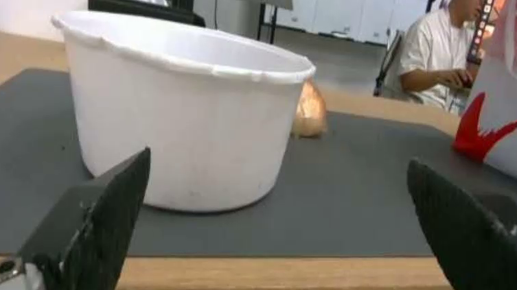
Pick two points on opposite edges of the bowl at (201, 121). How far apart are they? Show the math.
Actual size ≈ 18.2 cm
Opposite edges: (73, 97), (288, 138)
Size in the image = √((288 − 73)² + (138 − 97)²) = 219 px
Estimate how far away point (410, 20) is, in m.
3.160
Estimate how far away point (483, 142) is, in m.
0.533
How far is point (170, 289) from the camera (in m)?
0.225
